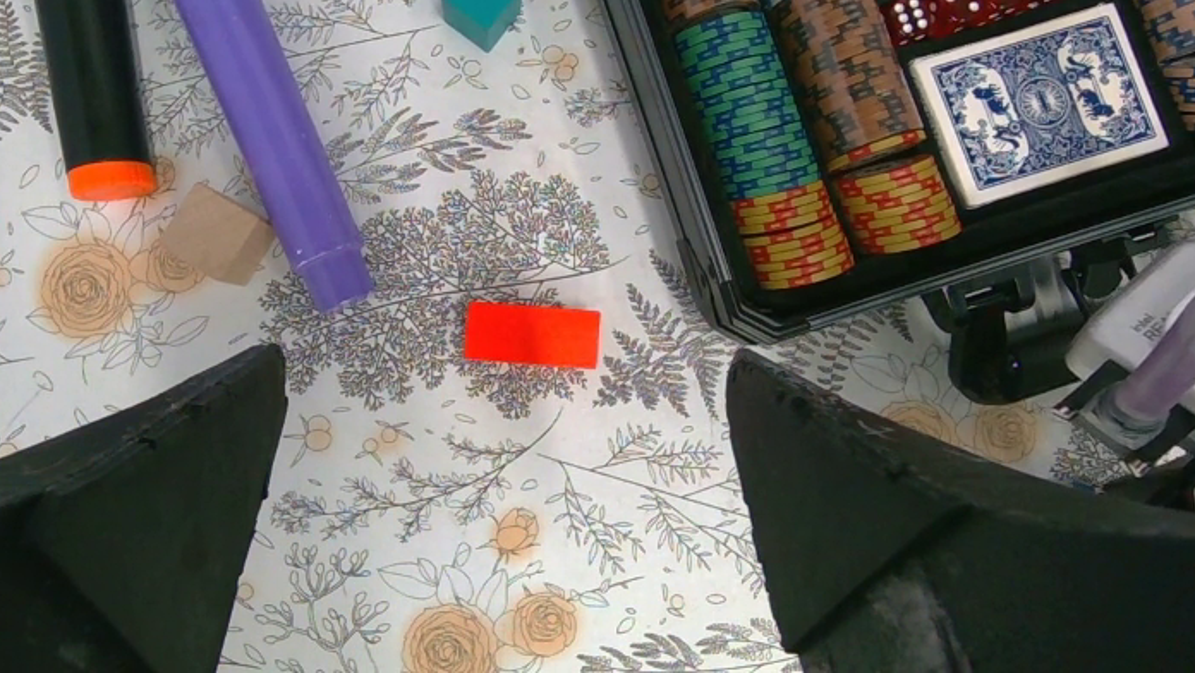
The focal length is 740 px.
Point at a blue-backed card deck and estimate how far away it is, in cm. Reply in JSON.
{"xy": [1039, 105], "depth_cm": 30.3}
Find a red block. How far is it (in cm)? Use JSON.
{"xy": [519, 333], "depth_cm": 30.4}
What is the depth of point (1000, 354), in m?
0.29
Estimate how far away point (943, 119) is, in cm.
30.4
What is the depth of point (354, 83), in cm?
32.9
